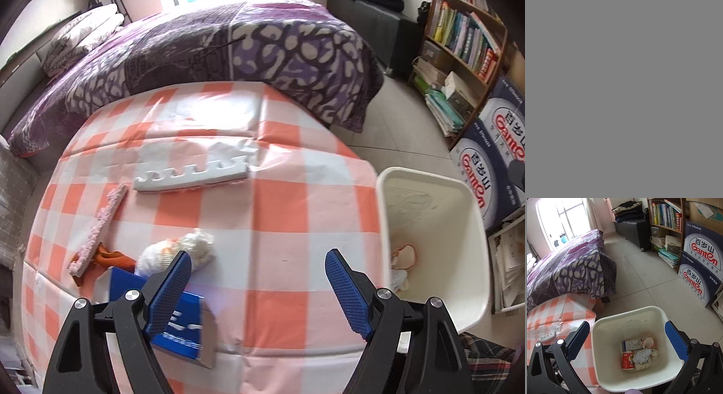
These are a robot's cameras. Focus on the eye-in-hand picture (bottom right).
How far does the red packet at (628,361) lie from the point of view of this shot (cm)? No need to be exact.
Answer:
Close to 35 centimeters.
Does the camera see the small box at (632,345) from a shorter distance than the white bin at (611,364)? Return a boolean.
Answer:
false
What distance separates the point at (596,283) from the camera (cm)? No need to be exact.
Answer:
Close to 42 centimeters.
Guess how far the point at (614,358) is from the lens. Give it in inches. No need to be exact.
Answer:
It's roughly 13 inches from the lens.
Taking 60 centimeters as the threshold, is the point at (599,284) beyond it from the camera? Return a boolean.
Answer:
false
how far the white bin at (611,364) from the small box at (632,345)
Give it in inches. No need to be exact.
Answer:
I get 6 inches.
